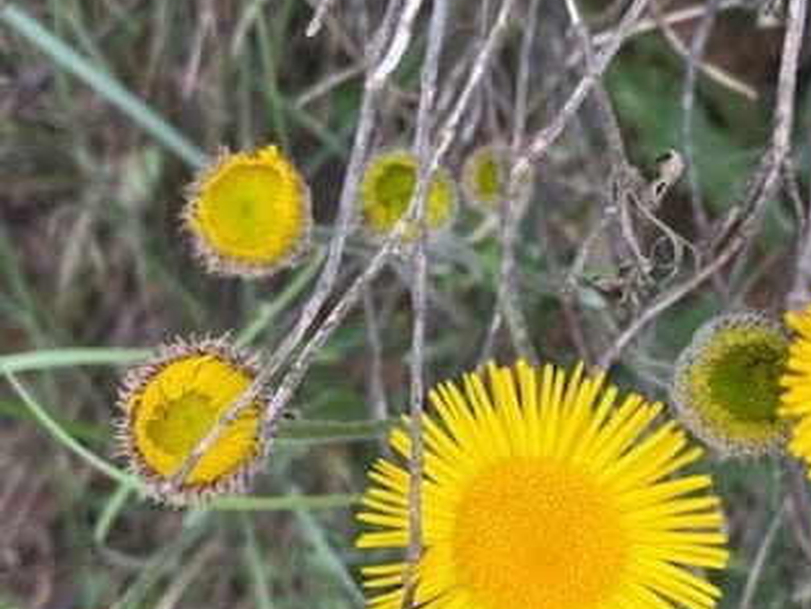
[request] So how far away from us is the orange flower center at (538, 541) in this picture?
[reply] about 7.1 inches
[request] So how far away from us is point (231, 398) in this picture?
[reply] about 7.0 inches
[request] So how far away from us is point (659, 539) in this picture?
[reply] about 7.1 inches
[request] So how far away from us is point (766, 395) in this picture?
[reply] about 6.7 inches
[request] So how far away from us is point (511, 393) in this picture?
[reply] about 6.9 inches
[request] how far away is point (231, 398) from the orange flower center at (538, 541)
[reply] about 1.0 inches
